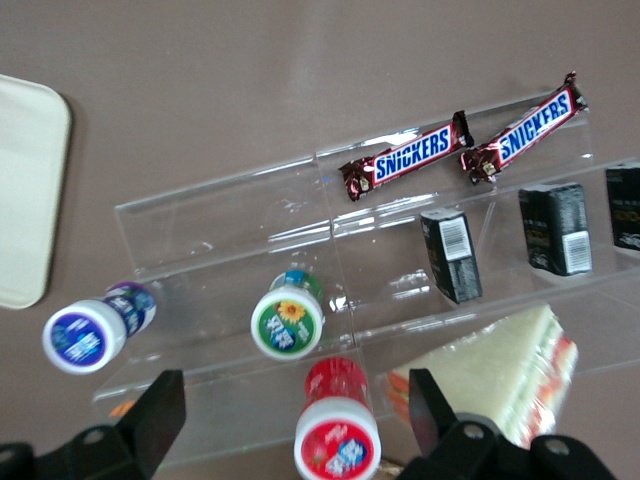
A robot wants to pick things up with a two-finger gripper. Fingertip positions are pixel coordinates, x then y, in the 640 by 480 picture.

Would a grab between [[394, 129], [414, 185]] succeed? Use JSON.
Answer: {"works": false, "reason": "off_balance"}

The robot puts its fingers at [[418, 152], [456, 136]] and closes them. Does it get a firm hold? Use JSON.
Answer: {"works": false, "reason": "too_narrow"}

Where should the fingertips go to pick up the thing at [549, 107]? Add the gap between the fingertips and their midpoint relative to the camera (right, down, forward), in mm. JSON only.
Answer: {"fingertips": [[447, 110], [471, 191]], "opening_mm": 90, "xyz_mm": [146, -97, 416]}

